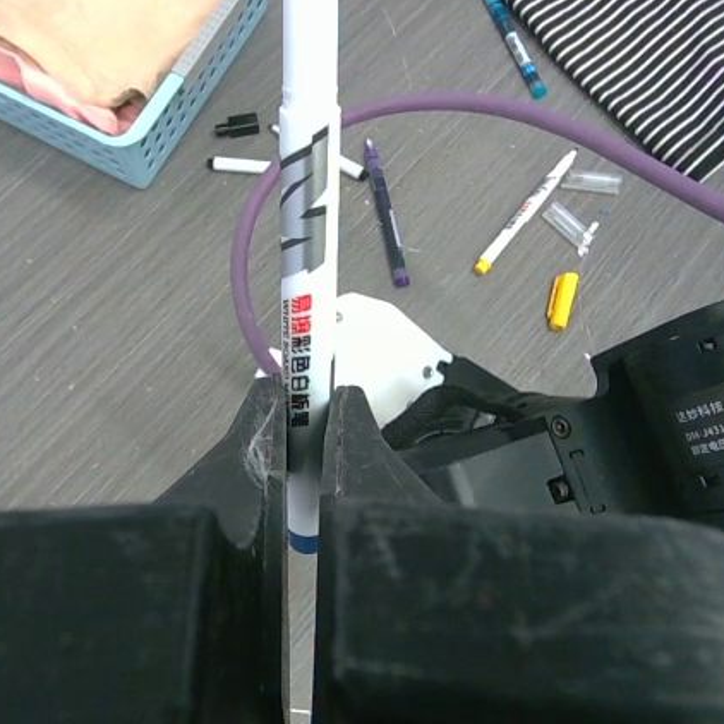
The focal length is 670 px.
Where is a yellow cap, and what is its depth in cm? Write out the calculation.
Pixel: (561, 295)
Edge pixels: (554, 330), (568, 273)
Apparent span = √((568 - 554)² + (330 - 273)²) = 59 px
Real span ≈ 4.3 cm
Distance from the camera = focal length · real span / apparent span = 670 · 4.3 / 59 = 48.8 cm
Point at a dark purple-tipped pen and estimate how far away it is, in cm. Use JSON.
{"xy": [395, 251], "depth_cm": 48.5}
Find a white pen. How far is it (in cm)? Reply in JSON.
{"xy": [539, 196], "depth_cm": 49.9}
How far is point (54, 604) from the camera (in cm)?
3.6
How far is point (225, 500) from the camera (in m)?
0.085
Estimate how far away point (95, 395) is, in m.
0.458
